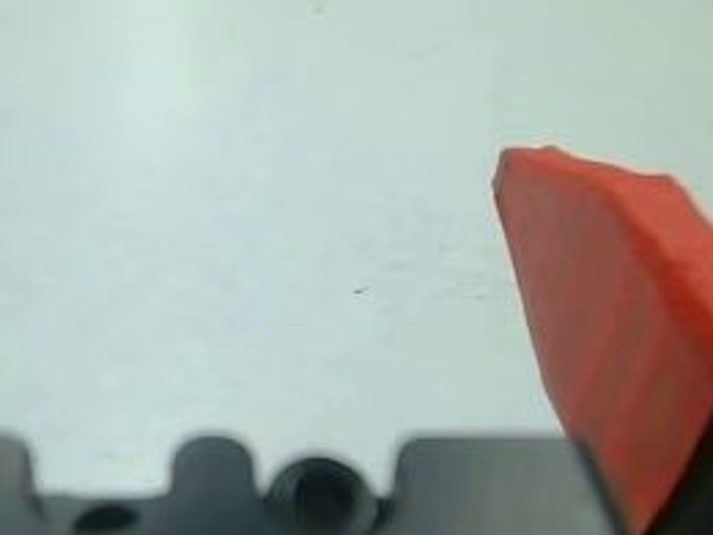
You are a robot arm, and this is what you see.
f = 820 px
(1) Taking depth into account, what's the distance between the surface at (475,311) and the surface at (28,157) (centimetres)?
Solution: 20.6 cm.
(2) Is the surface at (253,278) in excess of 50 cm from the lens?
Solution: No.
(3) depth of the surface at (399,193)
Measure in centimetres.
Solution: 33.5 cm.
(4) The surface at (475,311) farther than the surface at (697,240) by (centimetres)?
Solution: 17.2 cm.
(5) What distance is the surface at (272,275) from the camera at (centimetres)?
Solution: 27.8 cm.
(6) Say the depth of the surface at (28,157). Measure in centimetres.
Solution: 34.4 cm.
